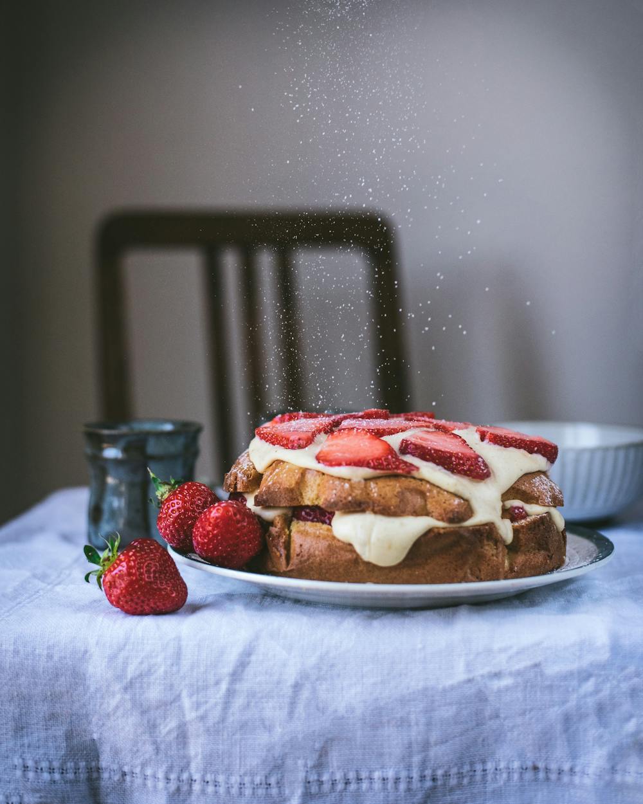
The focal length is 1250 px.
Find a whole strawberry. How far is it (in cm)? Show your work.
Position in the image: (138, 577)
Opposite edges: (84, 550), (186, 599)
Size in pixels = sqrt((186 - 84)**2 + (599 - 550)**2) = 113 px
True size ~ 6.0 cm
Depth = focal length * true size / size in pixels = 1250 * 6.0 / 113 = 66.4 cm
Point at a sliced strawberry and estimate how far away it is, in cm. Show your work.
Position in the image: (362, 452)
Opposite edges: (323, 444), (415, 467)
Size in pixels = sqrt((415 - 323)**2 + (467 - 444)**2) = 95 px
True size ~ 5.2 cm
Depth = focal length * true size / size in pixels = 1250 * 5.2 / 95 = 68.4 cm
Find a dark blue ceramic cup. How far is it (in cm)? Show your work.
Position in the image: (132, 475)
Opposite edges: (92, 543), (166, 419)
Size in pixels = sqrt((166 - 92)**2 + (543 - 419)**2) = 144 px
True size ~ 9.7 cm
Depth = focal length * true size / size in pixels = 1250 * 9.7 / 144 = 84.2 cm
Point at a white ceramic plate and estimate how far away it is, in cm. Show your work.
Position in the image: (422, 595)
Opposite edges: (177, 560), (608, 557)
Size in pixels = sqrt((608 - 177)**2 + (560 - 557)**2) = 431 px
True size ~ 22.8 cm
Depth = focal length * true size / size in pixels = 1250 * 22.8 / 431 = 66.1 cm
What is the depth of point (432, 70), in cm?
79.0
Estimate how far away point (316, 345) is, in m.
0.799
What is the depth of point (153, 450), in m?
0.834
